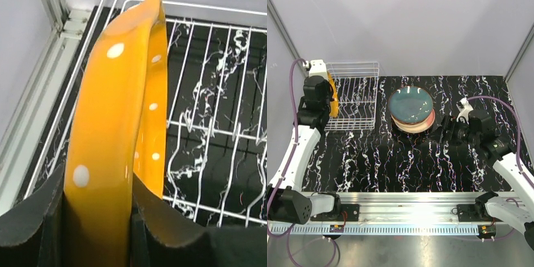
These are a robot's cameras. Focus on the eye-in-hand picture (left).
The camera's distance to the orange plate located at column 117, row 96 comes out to 4.1 in.
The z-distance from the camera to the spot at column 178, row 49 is 21.5 in.
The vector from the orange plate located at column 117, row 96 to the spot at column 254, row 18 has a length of 19.6 in.
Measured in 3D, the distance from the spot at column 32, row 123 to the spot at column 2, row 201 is 5.6 in.
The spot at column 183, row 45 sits 21.6 in from the camera.
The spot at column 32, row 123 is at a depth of 21.1 in.
